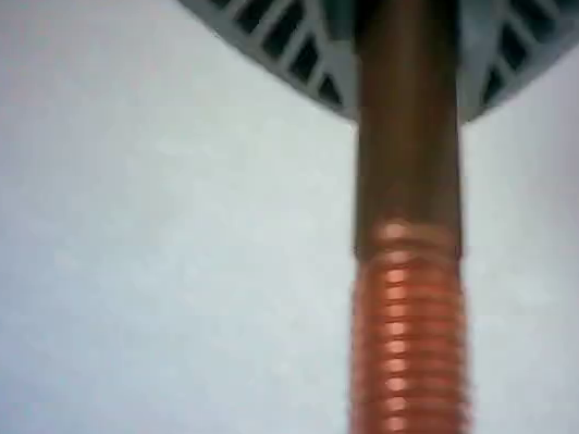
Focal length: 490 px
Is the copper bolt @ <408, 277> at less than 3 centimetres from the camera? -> No.
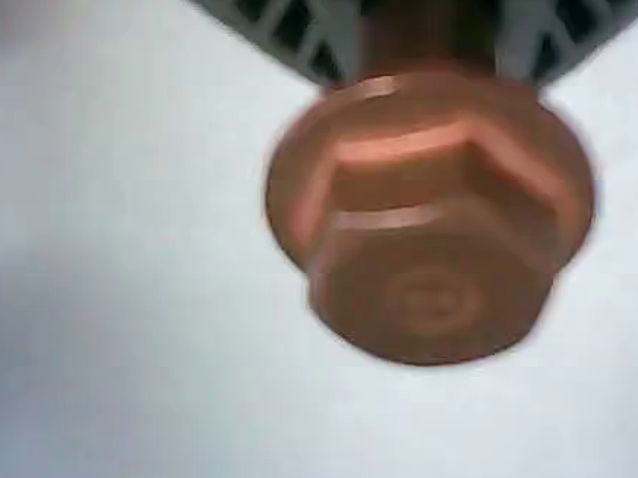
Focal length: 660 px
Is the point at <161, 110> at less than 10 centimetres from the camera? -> No.
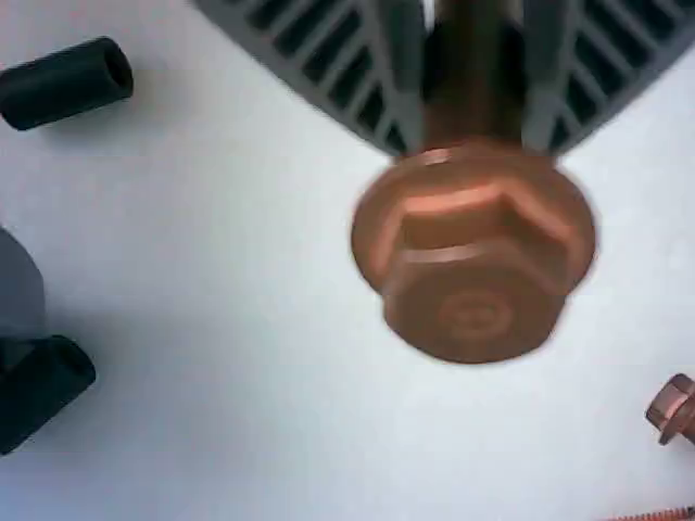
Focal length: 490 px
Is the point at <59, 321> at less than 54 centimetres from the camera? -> Yes.
